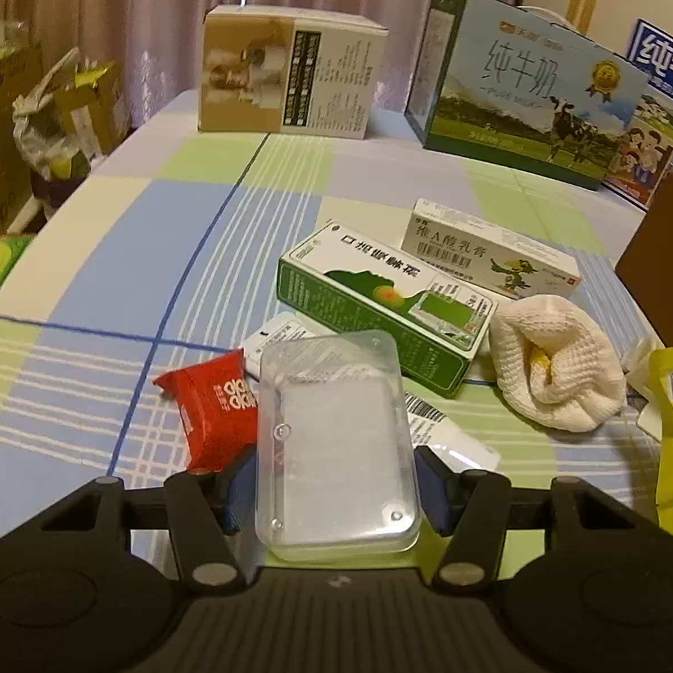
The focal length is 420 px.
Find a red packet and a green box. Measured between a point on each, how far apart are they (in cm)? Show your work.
Red packet: at (216, 403), depth: about 16.8 cm
Green box: at (348, 281), depth: about 21.6 cm
Offset in the image plane: about 8.0 cm
Depth offset = 21.6 - 16.8 = 4.8 cm
Straight-line distance = sqrt(offset in the image plane^2 + depth offset^2) = sqrt(8.0^2 + 4.8^2) = 9.3 cm
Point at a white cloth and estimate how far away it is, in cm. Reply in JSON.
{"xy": [556, 363], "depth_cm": 19.6}
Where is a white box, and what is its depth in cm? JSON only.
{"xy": [471, 248], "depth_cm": 26.5}
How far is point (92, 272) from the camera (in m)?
0.234
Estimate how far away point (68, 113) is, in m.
0.643
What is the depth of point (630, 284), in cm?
32.4
